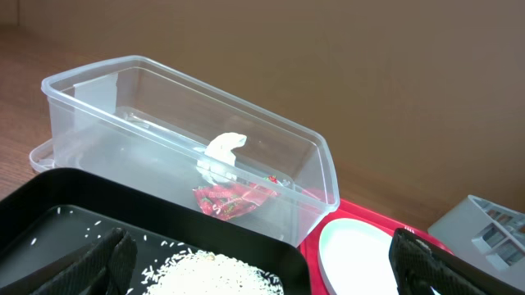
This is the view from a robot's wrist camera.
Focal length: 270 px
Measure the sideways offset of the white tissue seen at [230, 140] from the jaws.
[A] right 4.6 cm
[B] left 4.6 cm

B

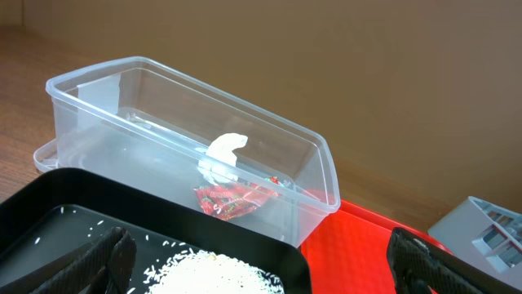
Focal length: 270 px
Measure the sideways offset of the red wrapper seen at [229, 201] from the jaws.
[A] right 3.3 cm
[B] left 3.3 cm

B

